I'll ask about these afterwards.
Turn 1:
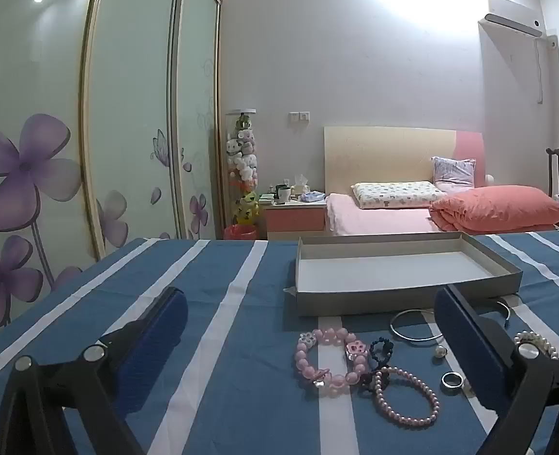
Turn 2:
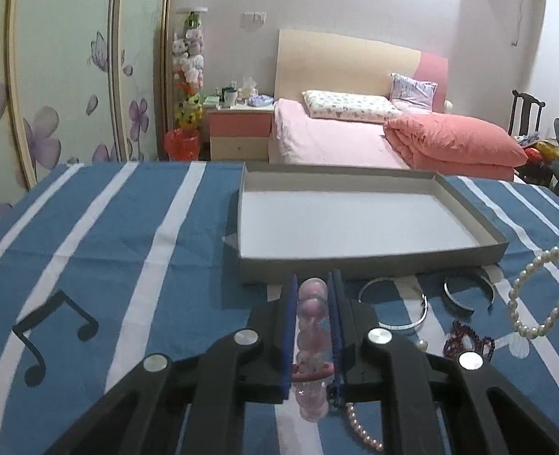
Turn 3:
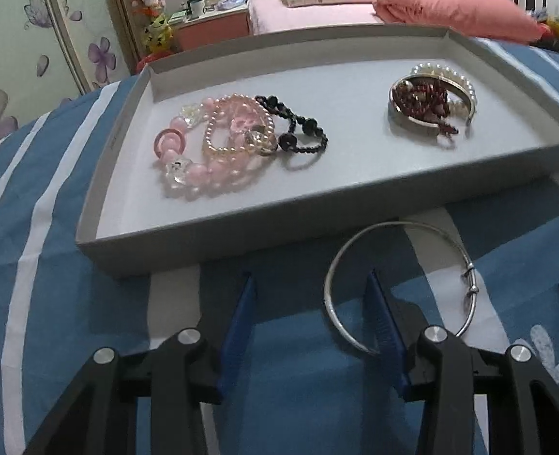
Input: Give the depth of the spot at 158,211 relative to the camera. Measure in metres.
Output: around 0.16 meters
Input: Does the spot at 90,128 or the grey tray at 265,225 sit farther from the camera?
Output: the spot at 90,128
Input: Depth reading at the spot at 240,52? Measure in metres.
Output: around 0.24 meters
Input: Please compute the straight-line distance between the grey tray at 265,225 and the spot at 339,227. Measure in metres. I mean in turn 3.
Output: around 0.04 meters
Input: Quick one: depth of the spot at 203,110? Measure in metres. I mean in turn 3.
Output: around 0.21 meters
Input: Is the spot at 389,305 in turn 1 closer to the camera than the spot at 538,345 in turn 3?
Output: no
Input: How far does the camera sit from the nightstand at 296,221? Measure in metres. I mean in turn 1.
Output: around 2.21 meters
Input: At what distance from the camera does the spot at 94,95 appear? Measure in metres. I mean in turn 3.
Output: around 0.30 meters
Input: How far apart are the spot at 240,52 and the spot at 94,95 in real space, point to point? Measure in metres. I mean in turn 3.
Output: around 0.21 meters
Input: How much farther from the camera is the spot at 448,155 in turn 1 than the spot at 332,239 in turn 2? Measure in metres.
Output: 1.86 meters
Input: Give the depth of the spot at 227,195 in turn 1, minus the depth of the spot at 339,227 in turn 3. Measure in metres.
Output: 2.36 meters
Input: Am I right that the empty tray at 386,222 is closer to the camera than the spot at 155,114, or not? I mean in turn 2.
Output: yes
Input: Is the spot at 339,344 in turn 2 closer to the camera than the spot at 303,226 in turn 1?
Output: yes
